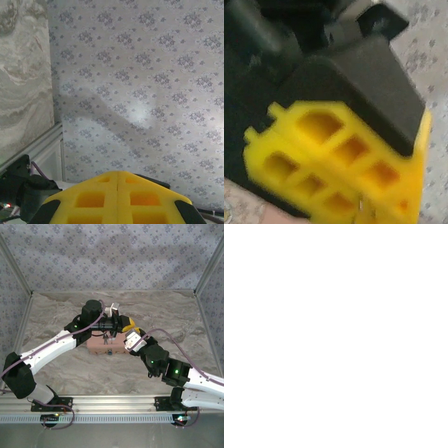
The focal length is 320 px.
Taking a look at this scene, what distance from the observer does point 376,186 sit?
3.81 inches

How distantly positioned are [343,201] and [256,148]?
1.38 inches

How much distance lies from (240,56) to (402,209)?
6.7cm

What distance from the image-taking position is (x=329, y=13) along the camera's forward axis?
4.45 inches

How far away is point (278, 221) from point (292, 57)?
32.0cm

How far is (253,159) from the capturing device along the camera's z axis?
0.093m

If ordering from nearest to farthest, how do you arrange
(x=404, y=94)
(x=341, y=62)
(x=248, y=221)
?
(x=341, y=62), (x=404, y=94), (x=248, y=221)

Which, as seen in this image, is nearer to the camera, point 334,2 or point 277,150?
point 277,150

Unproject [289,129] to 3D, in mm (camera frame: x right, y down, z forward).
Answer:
(-12, 5, 84)

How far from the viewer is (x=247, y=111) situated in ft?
0.281

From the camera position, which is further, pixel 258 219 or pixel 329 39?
pixel 258 219

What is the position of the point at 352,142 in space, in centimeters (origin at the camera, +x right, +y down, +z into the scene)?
(0.5, 0.9, 9.1)

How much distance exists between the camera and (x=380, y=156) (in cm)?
8.8

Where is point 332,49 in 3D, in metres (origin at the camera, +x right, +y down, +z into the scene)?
(-0.001, -0.016, 0.081)

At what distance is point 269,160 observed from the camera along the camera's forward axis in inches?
3.72

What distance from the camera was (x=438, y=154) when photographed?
2.132 feet

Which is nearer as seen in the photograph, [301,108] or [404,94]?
[301,108]

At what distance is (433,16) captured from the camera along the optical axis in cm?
59.3

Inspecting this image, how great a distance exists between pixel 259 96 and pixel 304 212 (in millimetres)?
46

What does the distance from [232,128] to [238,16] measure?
0.101 feet

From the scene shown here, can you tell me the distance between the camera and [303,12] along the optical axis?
0.099 m

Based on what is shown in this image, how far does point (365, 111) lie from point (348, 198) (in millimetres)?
33

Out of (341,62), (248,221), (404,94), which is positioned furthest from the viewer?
(248,221)
